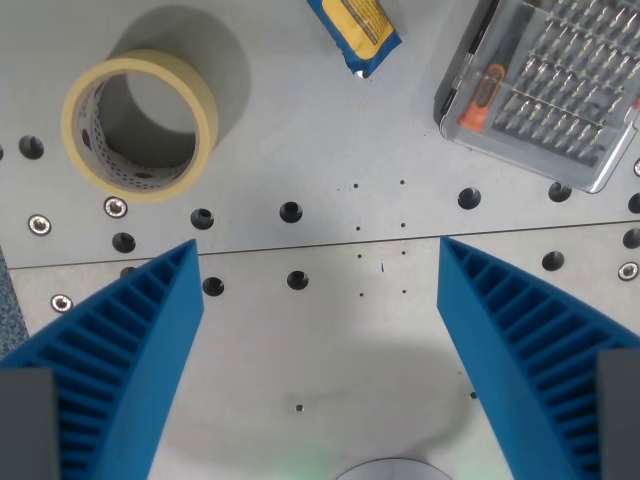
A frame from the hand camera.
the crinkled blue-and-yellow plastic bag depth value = 39.5 cm
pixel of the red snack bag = no red snack bag in view
